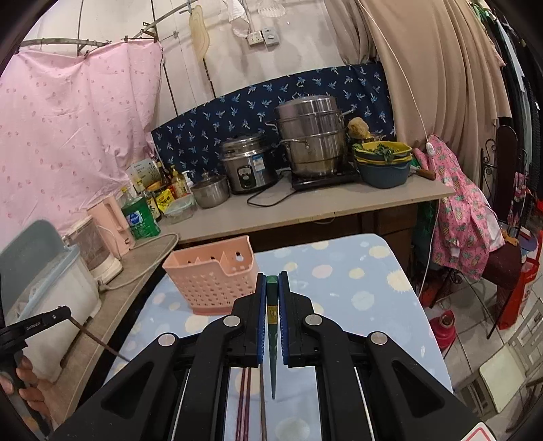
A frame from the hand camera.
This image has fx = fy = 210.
### How much further from the camera does point (97, 263) appear to be than point (195, 304), in inches? Digits only.
4.6

### Guess how far point (391, 304) is from the lens. Measure in inches. Digits only.
13.2

### Point (337, 229) — depth, in inches? Digits only.
31.0

